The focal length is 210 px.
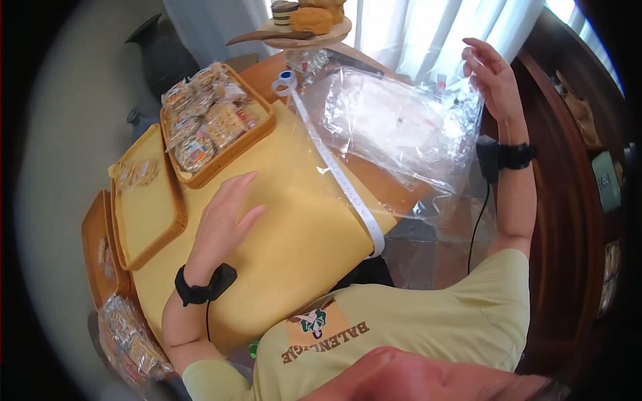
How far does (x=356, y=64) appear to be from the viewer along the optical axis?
0.473 meters

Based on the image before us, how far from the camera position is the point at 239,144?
1.225 ft

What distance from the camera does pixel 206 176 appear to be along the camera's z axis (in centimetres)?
37.1

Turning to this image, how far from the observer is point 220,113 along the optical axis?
355 millimetres

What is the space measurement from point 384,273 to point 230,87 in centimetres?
63.3

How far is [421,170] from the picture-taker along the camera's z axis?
0.371 meters

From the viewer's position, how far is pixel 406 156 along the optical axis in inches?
15.01

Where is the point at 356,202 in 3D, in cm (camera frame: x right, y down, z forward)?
(5.4, 1.4, 35.7)

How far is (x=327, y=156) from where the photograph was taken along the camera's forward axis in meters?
0.392

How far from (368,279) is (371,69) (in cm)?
55.1

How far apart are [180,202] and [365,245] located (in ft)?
1.255

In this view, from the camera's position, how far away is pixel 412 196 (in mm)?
368

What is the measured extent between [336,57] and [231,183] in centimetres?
47.6

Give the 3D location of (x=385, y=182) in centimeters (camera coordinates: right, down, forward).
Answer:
(11.3, -2.3, 37.6)

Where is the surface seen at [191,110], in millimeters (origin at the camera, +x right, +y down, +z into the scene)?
(-322, -203, 381)

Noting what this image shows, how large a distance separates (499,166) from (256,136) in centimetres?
44.2

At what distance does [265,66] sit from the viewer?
51.2 centimetres
